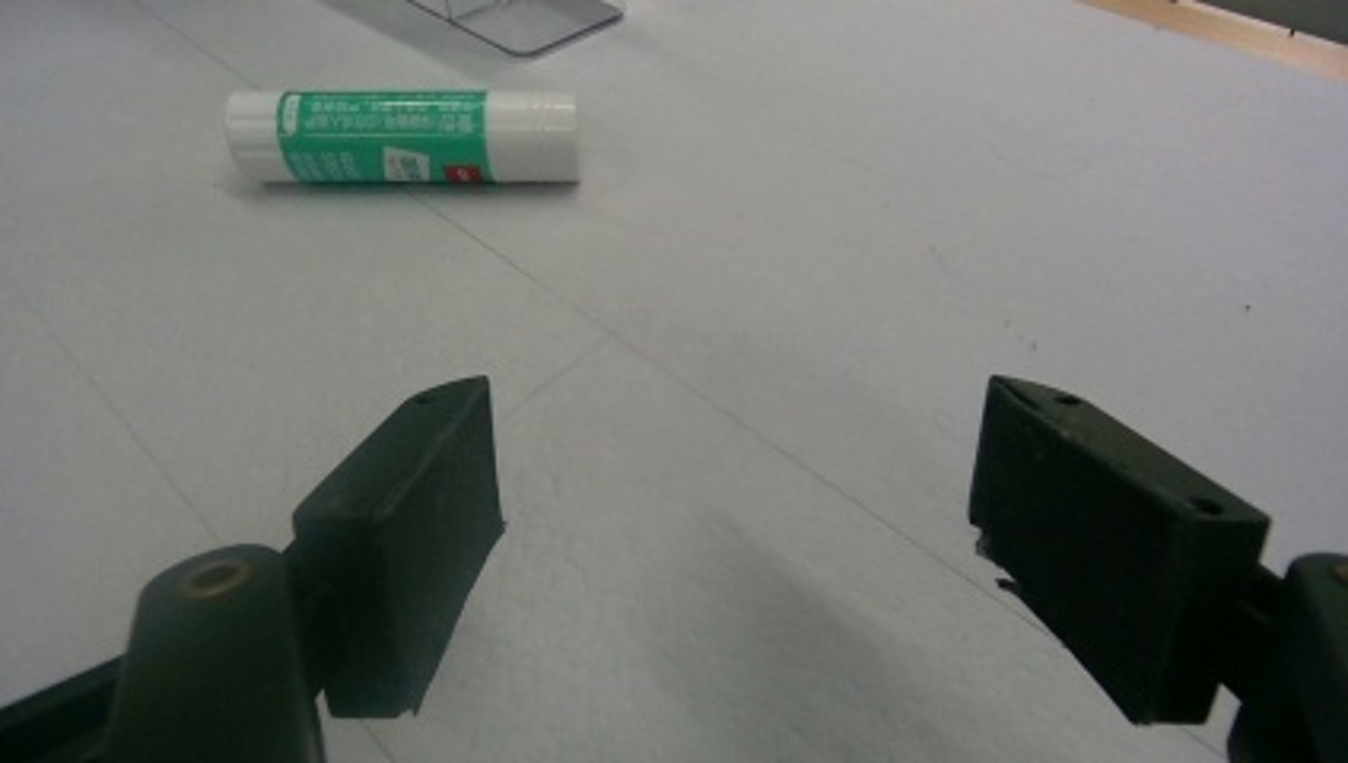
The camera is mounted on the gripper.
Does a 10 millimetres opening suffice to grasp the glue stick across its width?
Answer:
No.
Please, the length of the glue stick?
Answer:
96 millimetres.
